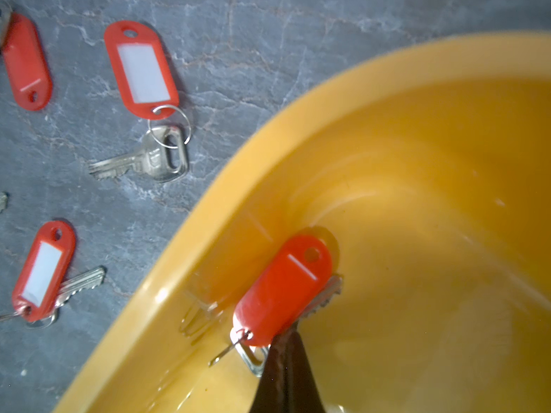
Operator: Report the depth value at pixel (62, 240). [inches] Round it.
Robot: 5 in
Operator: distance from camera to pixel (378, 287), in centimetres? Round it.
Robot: 10 cm
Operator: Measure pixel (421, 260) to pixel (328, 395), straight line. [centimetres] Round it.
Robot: 7 cm
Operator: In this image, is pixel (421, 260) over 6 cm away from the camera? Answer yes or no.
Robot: yes
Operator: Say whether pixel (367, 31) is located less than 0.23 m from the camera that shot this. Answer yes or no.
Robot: yes
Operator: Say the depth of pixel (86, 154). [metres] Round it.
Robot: 0.12 m
